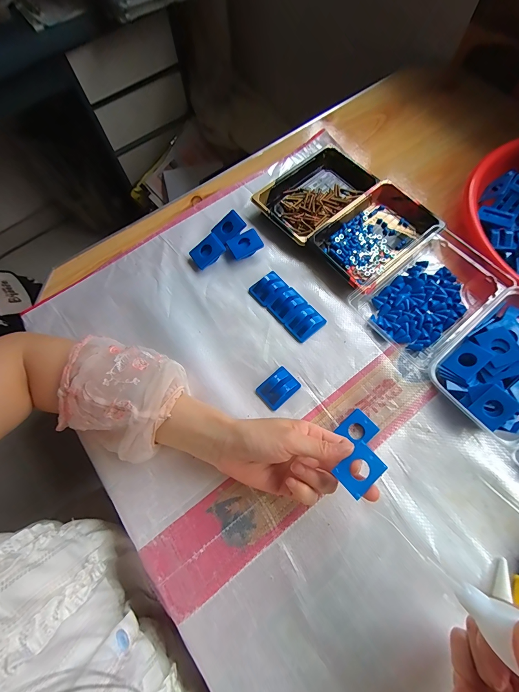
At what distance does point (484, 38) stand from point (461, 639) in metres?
0.824

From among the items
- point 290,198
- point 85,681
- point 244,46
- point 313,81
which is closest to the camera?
point 85,681

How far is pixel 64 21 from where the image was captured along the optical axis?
73.1cm

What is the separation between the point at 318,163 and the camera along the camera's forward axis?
1.527ft

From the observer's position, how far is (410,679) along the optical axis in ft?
0.869

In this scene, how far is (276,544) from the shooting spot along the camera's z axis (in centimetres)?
30.0

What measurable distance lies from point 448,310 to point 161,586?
1.454ft

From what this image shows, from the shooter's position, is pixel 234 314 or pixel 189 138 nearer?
pixel 234 314

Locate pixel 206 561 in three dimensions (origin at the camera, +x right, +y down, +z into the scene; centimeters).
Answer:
(-5.2, 21.2, 29.7)

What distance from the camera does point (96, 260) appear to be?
43.0 cm

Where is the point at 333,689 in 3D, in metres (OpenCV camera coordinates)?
(0.066, 0.304, 0.267)

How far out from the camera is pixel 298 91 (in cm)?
111.9

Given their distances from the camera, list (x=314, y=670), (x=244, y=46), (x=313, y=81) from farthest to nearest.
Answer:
(x=313, y=81)
(x=244, y=46)
(x=314, y=670)

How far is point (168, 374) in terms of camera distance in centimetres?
30.3

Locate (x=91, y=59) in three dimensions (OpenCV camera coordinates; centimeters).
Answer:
(-43.7, -74.2, 78.2)

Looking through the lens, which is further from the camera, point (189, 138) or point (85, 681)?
point (189, 138)

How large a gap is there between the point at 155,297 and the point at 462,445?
1.326ft

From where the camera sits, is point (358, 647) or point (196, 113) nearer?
point (358, 647)

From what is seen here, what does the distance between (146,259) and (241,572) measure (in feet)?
1.283

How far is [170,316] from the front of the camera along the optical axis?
0.388 m

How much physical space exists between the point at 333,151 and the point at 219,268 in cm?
26.1

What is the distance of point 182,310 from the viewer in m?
0.393

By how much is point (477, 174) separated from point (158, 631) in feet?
2.273
